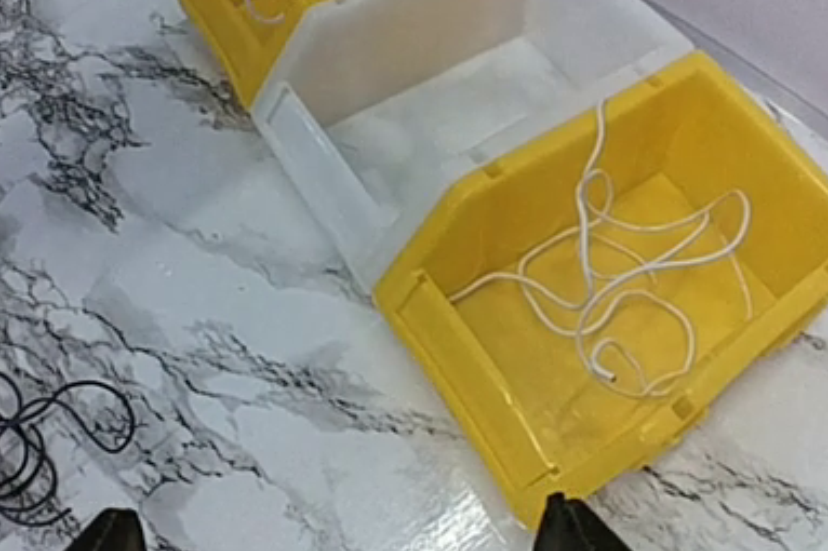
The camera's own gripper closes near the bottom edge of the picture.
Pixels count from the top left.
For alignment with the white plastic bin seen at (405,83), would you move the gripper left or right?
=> right
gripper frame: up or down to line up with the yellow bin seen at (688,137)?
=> down
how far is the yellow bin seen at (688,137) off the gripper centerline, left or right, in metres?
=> 0.168 metres right
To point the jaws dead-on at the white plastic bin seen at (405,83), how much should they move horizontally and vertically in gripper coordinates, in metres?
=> 0.038 metres right, then 0.048 metres down
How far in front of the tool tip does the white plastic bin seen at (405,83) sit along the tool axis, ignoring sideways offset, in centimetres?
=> 32.3 centimetres
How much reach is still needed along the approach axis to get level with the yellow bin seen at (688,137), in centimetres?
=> 24.0 centimetres
